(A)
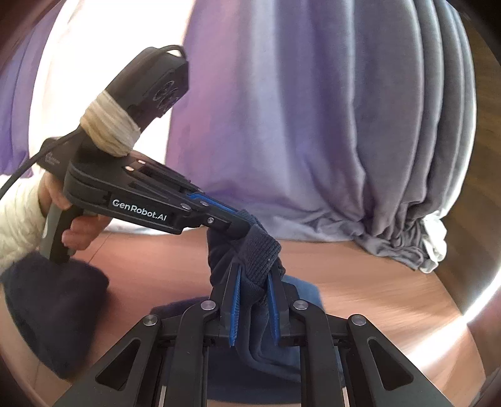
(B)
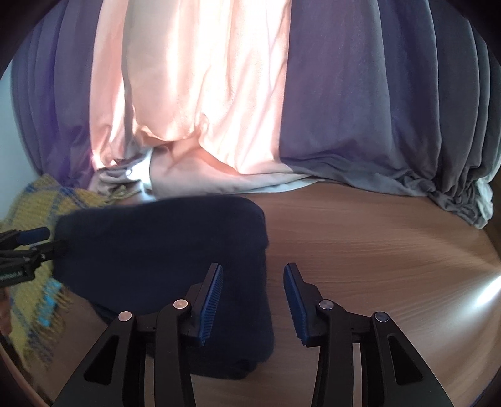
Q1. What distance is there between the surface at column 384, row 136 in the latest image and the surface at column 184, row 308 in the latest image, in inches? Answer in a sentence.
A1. The 3D distance between the surface at column 384, row 136 in the latest image and the surface at column 184, row 308 in the latest image comes to 18.3 inches.

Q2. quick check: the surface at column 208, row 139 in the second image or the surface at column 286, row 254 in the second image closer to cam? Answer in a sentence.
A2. Of the surface at column 208, row 139 in the second image and the surface at column 286, row 254 in the second image, the shallower in depth is the surface at column 286, row 254 in the second image.

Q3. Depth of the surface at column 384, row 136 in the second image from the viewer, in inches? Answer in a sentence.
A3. Looking through the camera, the surface at column 384, row 136 in the second image is about 13.0 inches away.

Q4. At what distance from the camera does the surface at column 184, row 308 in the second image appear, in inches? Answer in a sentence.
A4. The z-distance from the camera to the surface at column 184, row 308 in the second image is 2.9 inches.

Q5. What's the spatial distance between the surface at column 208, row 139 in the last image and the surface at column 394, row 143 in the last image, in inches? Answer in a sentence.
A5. The estimated distance from the surface at column 394, row 143 in the last image to the surface at column 208, row 139 in the last image is 18.3 inches.

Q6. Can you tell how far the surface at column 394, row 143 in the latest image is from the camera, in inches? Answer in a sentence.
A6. The camera depth at the surface at column 394, row 143 in the latest image is 15.0 inches.

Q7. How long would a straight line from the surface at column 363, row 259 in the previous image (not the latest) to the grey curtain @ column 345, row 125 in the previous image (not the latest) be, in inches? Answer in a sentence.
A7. Taking depth into account, the surface at column 363, row 259 in the previous image (not the latest) and the grey curtain @ column 345, row 125 in the previous image (not the latest) are 12.8 inches apart.

